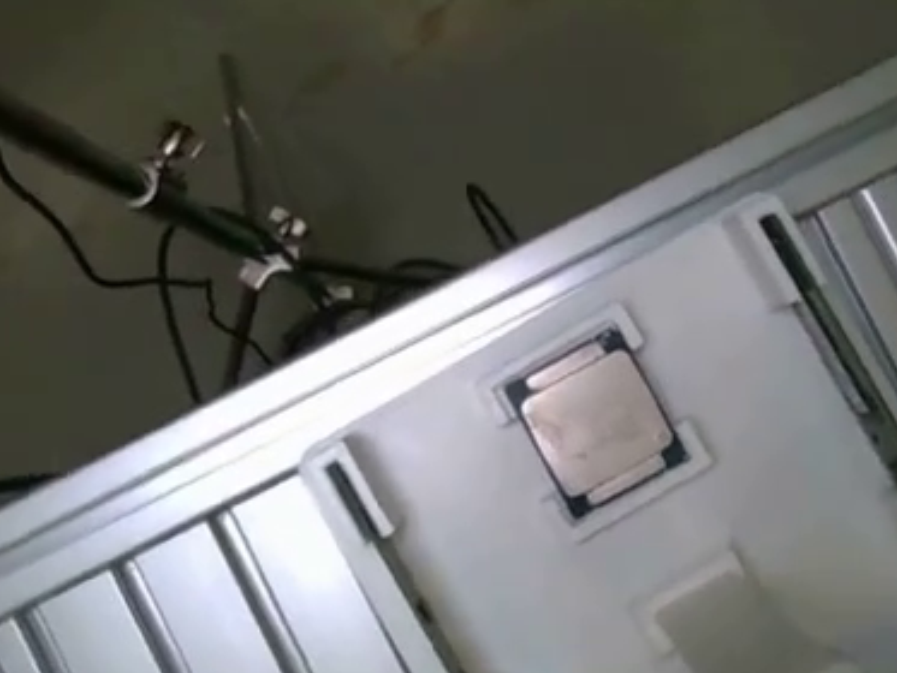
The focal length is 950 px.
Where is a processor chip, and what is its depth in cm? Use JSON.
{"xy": [604, 438], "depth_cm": 32.2}
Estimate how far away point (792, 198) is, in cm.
34.5
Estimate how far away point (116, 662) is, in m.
0.343
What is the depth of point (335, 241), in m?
1.225
